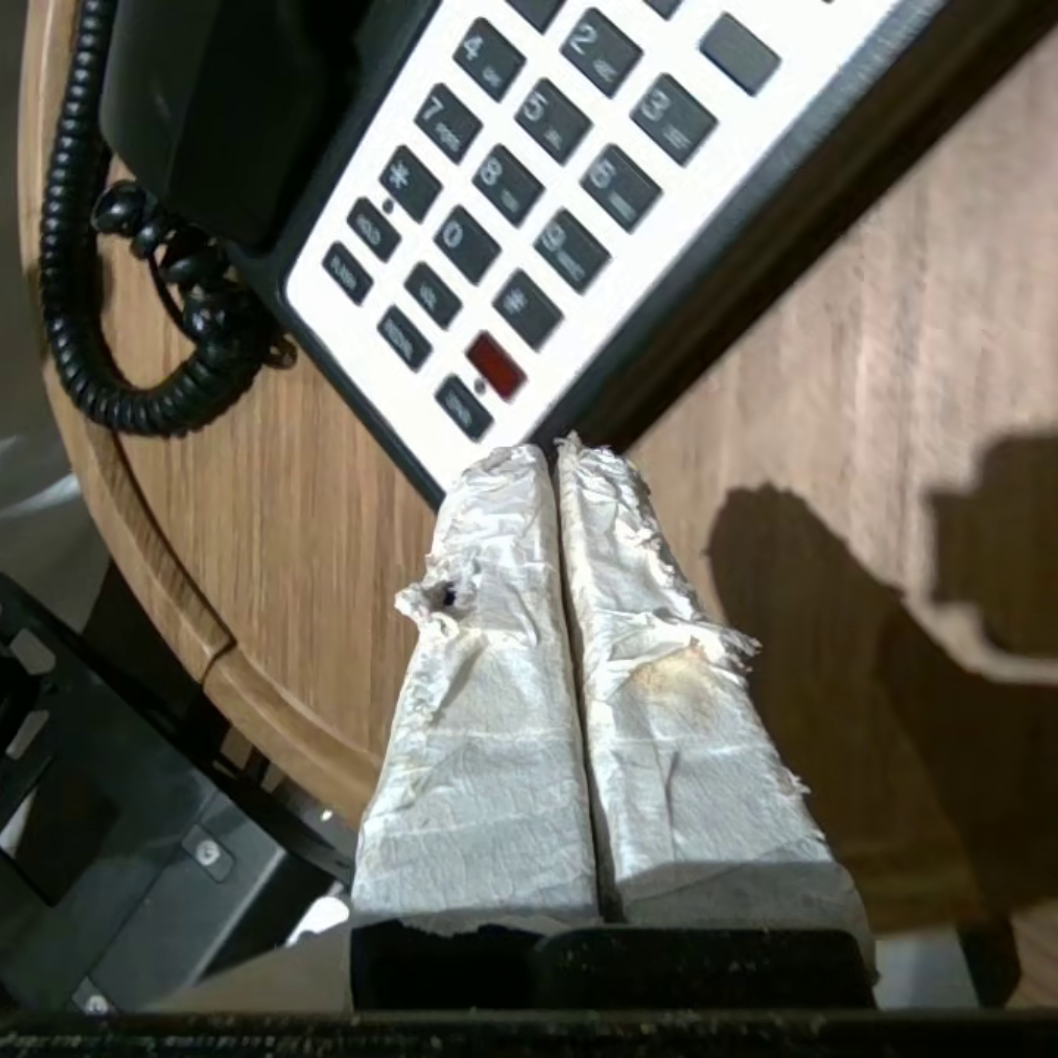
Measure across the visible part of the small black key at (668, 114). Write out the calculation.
Actual size ≈ 1.4 cm
Endpoints: (646, 94), (700, 144)
Size in pixels = √((700 - 646)² + (144 - 94)²) = 74 px
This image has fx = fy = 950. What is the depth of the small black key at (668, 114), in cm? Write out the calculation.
Depth = focal length · actual size / size in pixels = 950 · 1.4 / 74 = 18.0 cm
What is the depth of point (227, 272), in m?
0.250
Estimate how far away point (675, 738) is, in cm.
8.2
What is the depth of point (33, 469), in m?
0.600
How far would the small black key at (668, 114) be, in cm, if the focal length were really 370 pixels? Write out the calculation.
Depth = focal length · actual size / size in pixels = 370 · 1.4 / 74 = 7.0 cm
